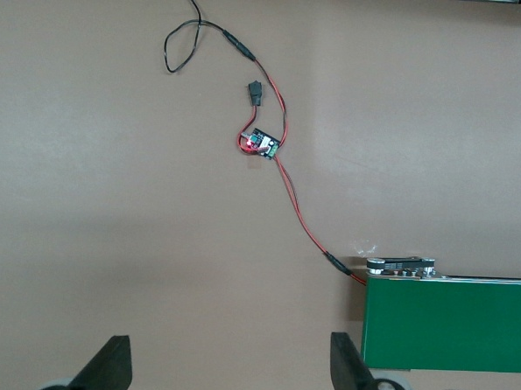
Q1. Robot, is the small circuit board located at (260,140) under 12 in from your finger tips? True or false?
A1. false

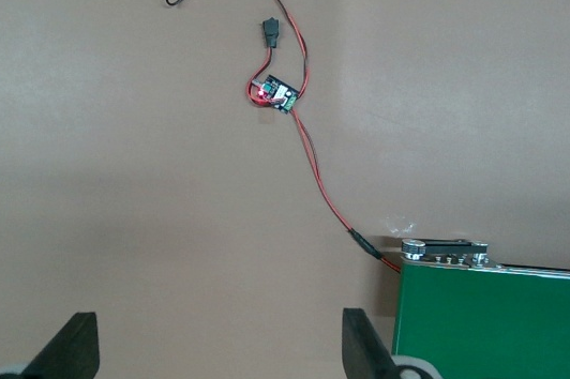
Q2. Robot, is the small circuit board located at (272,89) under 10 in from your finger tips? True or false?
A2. false

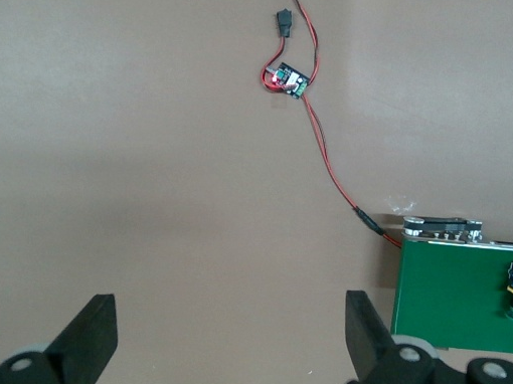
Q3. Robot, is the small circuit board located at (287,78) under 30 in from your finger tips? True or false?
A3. true

